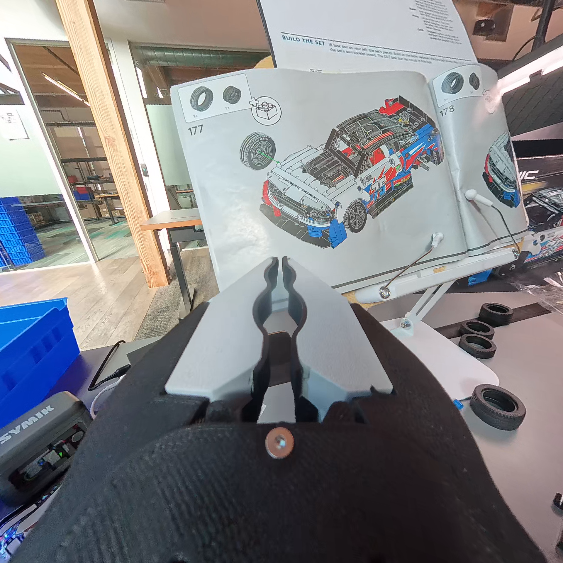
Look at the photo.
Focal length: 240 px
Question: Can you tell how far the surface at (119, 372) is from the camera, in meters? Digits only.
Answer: 0.340

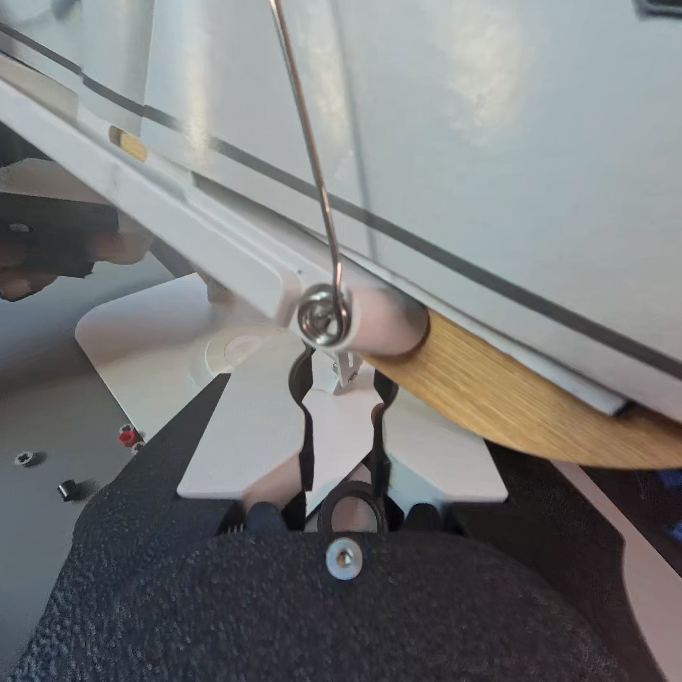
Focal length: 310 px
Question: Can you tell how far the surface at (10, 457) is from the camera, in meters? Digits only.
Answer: 0.174

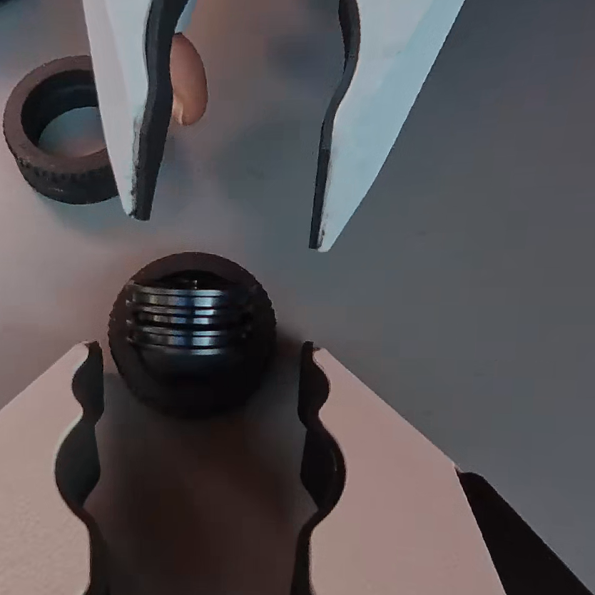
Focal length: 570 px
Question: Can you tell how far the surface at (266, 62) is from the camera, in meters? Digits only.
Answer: 0.204

